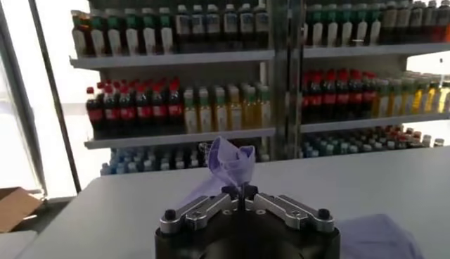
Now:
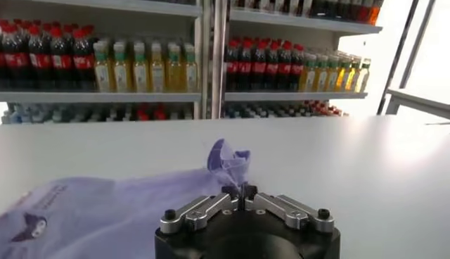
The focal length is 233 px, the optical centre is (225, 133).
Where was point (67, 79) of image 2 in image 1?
[162, 124]
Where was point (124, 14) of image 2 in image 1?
[200, 63]
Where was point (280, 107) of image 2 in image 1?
[351, 134]
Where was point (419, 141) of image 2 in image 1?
out of view
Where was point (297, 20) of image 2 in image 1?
[365, 49]
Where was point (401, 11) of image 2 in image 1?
out of view
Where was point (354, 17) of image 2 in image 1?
[428, 38]
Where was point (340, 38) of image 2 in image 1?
[408, 58]
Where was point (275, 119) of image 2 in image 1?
[373, 154]
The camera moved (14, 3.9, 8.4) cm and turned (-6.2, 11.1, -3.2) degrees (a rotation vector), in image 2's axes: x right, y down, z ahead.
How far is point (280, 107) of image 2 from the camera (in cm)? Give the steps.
Same point in image 1: (351, 134)
Lens distortion: small
With the camera's turn undone = (351, 134) rotated by (6.2, -11.1, 3.2) degrees = (298, 115)
Shift in x = 298 − 280 = 18 px
Pixels from centre = 298 − 225 = 73 px
Depth = (focal length × move right − pixels from centre × move ahead) / shift = (233 × 14 − 73 × 8.4) / 18 = (3262 − 613.2) / 18 = 2648.8 / 18 = 147.2 cm
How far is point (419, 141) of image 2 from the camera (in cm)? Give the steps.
Same point in image 1: out of view, so can't triangulate
Depth by eye ≈ 54.6 cm
